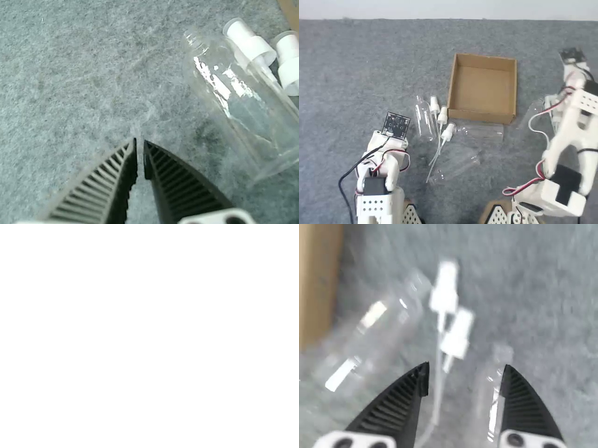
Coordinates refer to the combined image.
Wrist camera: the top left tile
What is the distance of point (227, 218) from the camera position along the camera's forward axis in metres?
0.07

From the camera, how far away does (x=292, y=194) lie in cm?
14.4

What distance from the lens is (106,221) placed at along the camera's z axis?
0.260ft

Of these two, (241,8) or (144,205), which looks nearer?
(144,205)

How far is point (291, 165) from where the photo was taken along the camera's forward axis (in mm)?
149

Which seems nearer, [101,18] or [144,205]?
[144,205]

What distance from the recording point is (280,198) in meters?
0.15

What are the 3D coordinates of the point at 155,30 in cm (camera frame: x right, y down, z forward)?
(0.6, -8.1, 25.0)

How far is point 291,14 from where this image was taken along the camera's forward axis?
0.20 metres

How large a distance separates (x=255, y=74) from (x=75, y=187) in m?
0.14

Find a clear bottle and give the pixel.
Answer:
(243, 106)

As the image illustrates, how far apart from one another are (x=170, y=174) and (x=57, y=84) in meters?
0.19

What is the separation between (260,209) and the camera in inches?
5.77

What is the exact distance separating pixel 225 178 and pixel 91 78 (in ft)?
0.50

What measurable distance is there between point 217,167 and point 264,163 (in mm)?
29

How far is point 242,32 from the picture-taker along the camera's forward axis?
0.18 m

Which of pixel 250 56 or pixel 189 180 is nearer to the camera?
pixel 189 180

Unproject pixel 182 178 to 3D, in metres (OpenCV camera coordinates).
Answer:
(0.013, 0.026, 0.101)
